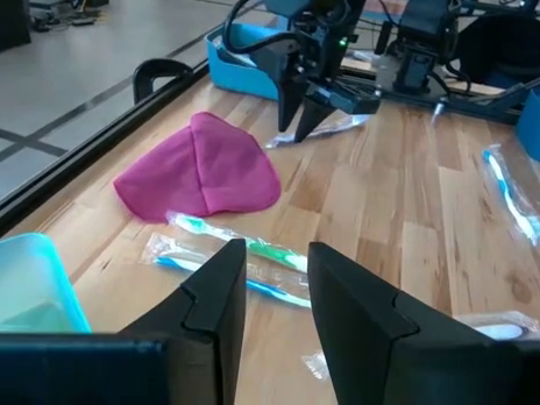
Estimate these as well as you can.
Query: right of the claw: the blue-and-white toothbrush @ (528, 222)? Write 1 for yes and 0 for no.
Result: 1
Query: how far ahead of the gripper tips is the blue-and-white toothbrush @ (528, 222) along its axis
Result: Around 0.285 m to go.
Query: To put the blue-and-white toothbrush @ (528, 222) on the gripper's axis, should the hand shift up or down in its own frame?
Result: Move the gripper down.
